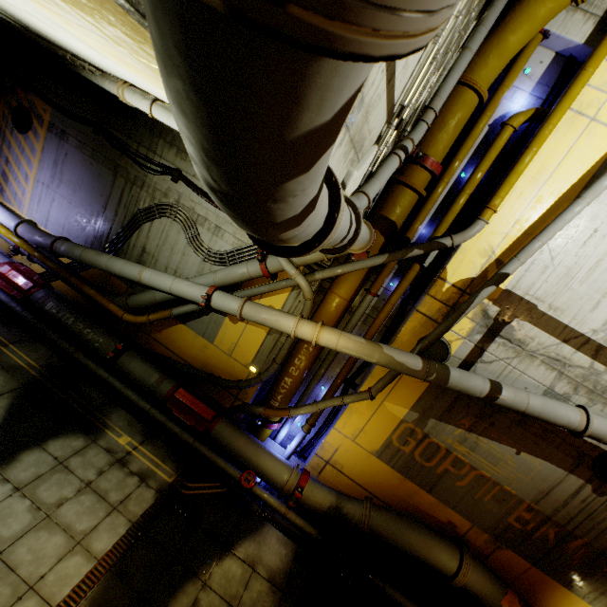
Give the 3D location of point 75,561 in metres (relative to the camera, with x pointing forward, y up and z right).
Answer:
(5.12, -4.36, -3.85)

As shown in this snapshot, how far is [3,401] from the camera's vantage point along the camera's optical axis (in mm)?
6750

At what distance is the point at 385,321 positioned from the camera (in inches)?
322

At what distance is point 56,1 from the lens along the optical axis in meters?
1.64

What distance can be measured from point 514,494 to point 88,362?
11727 millimetres

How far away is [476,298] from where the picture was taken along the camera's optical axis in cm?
664

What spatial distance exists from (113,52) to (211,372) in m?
8.23

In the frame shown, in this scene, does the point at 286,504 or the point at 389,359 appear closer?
the point at 389,359

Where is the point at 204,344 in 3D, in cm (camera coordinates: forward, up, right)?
(931, -127, -304)

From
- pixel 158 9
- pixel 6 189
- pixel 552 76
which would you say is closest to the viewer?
pixel 158 9

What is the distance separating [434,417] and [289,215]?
814 cm

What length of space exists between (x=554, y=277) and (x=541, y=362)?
1.96 m

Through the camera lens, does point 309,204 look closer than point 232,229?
Yes

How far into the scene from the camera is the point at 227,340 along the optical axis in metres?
9.07

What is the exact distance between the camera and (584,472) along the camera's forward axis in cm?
708

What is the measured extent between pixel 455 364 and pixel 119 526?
7.95m

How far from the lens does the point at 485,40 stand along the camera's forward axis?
6.05 m

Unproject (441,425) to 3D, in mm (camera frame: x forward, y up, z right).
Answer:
(7789, -3128, 3542)

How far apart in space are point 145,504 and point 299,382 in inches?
171

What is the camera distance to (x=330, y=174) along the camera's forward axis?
1.75 m

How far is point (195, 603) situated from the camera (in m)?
5.42

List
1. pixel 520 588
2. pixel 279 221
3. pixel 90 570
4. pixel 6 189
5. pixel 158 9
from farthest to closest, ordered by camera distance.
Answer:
pixel 6 189
pixel 520 588
pixel 90 570
pixel 279 221
pixel 158 9
